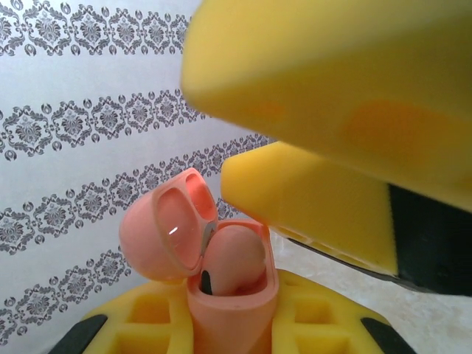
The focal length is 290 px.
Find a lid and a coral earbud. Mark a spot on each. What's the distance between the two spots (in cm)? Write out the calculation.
Lid: pixel (174, 223), depth ≈ 7.0 cm
Coral earbud: pixel (233, 265), depth ≈ 6.6 cm
Offset across the image ≈ 1.7 cm
Depth offset = 7.0 - 6.6 = 0.4 cm
Straight-line distance = √(offset across the image² + depth offset²) = √(1.7² + 0.4²) = 1.7 cm
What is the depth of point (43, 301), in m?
0.463
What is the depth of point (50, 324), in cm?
47.5
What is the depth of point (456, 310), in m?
0.471
